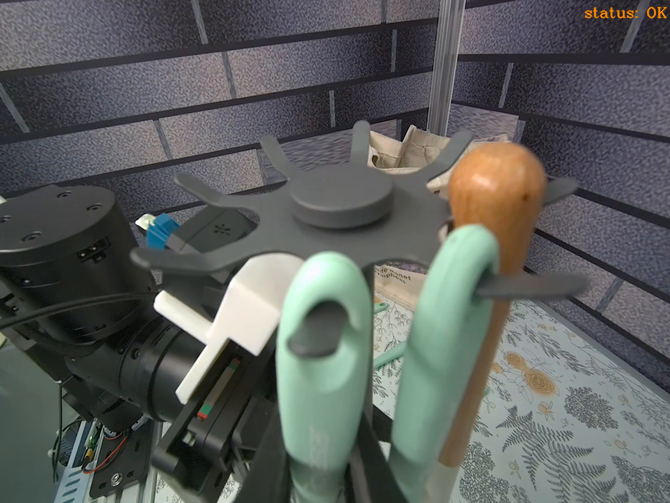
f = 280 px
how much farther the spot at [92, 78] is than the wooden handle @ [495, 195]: 0.375 m
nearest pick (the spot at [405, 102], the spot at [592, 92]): the spot at [592, 92]
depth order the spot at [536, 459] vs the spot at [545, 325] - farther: the spot at [545, 325]
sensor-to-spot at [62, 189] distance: 0.147 m
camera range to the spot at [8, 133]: 0.427 m
